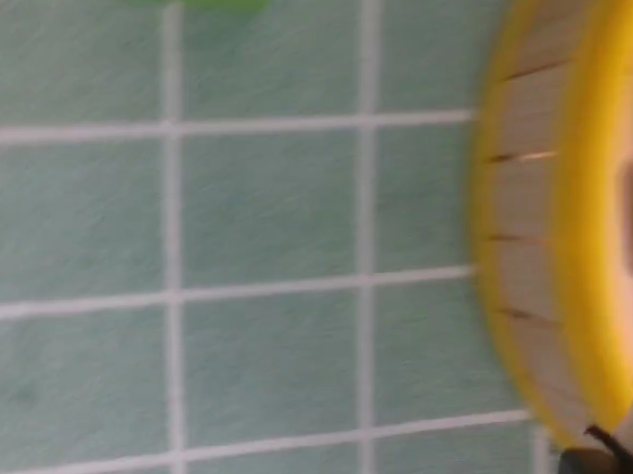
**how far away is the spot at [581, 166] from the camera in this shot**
209 mm.

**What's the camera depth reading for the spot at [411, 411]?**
265 mm.

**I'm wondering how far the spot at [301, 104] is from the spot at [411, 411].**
88 mm.

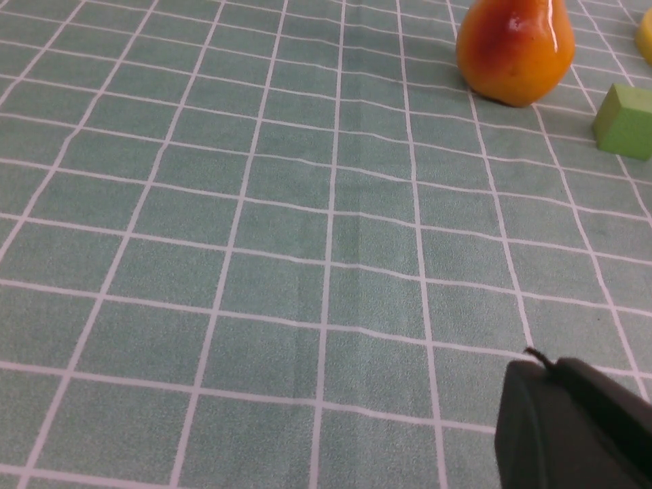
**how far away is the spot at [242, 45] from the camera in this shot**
442 mm.

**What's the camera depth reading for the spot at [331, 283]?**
290 mm.

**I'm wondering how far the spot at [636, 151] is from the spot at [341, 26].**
237 mm.

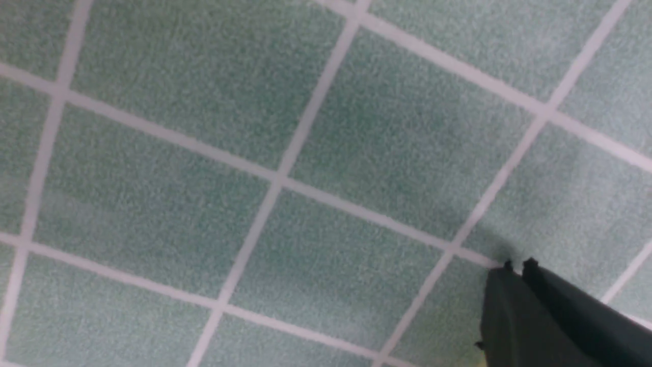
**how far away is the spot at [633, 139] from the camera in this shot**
112 mm.

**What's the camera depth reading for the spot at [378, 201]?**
112 mm.

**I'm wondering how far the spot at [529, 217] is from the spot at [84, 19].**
109 mm.

